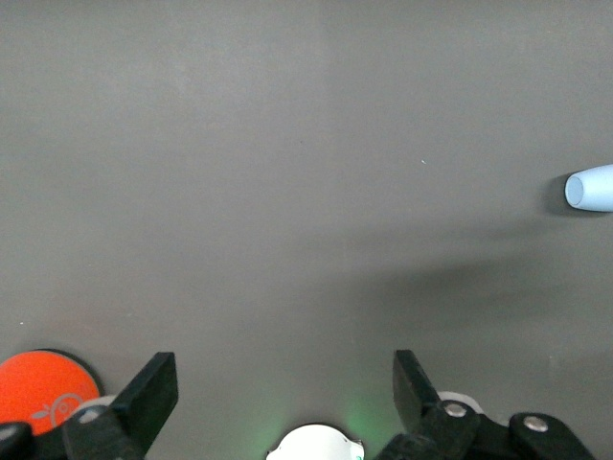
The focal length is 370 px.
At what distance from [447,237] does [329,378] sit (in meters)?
0.328

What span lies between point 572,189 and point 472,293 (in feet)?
0.734

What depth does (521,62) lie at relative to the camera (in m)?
0.542

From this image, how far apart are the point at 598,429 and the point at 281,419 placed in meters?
0.621

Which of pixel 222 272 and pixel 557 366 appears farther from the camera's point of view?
pixel 557 366

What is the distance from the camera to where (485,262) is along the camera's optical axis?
0.625 metres

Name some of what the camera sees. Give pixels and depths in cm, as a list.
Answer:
- orange disc [42,388]: 58.8 cm

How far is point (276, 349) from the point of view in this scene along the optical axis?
66.0cm

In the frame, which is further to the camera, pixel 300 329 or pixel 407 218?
pixel 300 329

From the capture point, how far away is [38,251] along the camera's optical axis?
1.978ft

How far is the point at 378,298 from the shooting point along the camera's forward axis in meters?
0.638

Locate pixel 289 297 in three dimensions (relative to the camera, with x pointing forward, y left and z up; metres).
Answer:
(0.634, 0.034, -0.108)

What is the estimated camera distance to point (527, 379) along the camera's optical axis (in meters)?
0.690

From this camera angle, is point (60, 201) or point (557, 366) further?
point (557, 366)

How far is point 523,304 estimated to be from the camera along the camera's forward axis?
647mm

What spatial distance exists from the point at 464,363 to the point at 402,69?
1.704 feet

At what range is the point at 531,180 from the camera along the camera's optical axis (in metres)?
0.589

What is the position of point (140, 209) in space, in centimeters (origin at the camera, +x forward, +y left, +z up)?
(58.9, 26.9, 3.9)
